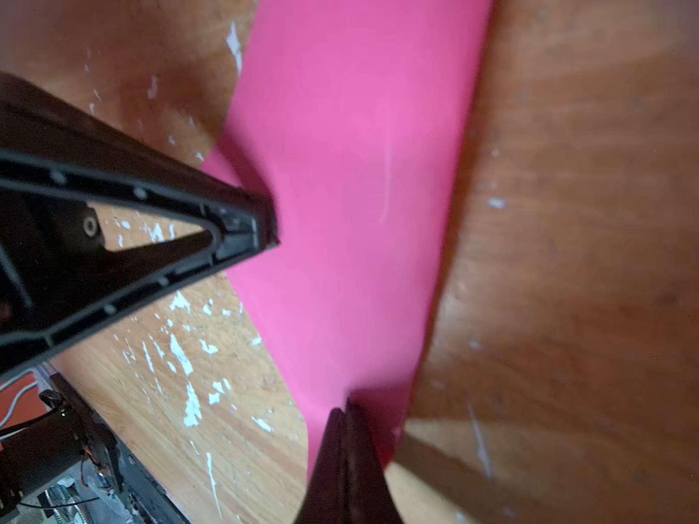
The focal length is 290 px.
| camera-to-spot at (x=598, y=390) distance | 59 mm. |
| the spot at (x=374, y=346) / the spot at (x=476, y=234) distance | 40 mm. |
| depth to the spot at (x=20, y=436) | 323 mm. |
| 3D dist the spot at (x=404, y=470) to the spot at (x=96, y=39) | 207 mm. |
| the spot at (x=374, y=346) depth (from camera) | 84 mm. |
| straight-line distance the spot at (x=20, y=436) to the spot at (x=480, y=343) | 496 mm. |
